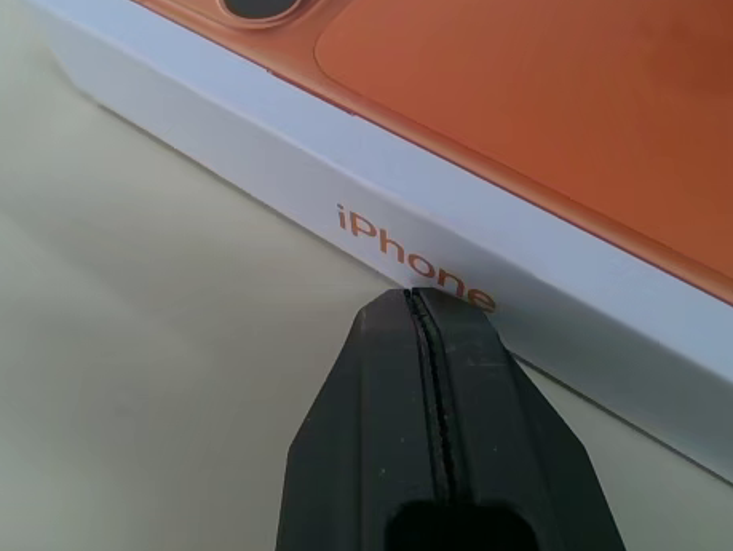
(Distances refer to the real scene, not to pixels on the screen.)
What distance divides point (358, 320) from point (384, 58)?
4.1cm

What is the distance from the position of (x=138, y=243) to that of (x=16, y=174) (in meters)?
0.030

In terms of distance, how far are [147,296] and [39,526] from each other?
0.037 meters

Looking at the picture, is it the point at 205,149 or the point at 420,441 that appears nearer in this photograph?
the point at 420,441

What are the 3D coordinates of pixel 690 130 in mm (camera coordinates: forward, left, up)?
(88, -46, 21)

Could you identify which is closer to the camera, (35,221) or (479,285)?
(479,285)

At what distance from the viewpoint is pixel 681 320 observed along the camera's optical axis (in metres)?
0.074

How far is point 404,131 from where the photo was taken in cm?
8.8

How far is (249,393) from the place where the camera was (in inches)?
3.69

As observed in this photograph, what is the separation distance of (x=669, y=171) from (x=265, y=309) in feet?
0.207

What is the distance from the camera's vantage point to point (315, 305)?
10.3 centimetres

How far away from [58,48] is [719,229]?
114mm

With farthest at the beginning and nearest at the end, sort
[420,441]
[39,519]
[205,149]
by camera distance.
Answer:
[205,149] → [39,519] → [420,441]

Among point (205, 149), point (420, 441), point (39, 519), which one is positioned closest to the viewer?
point (420, 441)

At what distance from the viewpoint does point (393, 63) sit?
0.094 metres

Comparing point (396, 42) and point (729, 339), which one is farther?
point (396, 42)

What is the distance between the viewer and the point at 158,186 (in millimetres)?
116

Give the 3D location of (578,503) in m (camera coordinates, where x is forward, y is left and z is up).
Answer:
(0.061, -0.020, -0.022)

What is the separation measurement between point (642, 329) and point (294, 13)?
7.1 centimetres

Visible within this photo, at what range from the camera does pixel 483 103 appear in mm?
91

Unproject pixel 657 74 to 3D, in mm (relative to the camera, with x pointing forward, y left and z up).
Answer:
(93, -43, 30)

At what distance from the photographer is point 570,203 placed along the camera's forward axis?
82 mm

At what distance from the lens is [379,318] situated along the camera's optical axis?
0.272 feet
